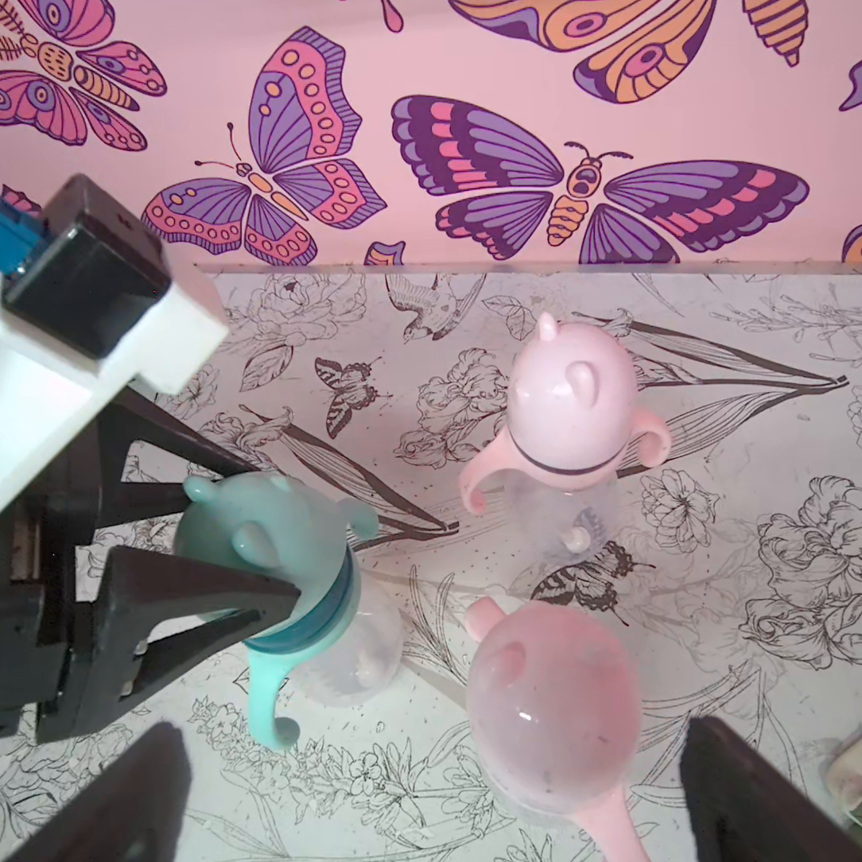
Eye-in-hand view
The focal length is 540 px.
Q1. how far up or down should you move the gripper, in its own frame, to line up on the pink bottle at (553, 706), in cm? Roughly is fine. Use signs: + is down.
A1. 6

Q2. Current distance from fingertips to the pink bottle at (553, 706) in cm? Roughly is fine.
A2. 10

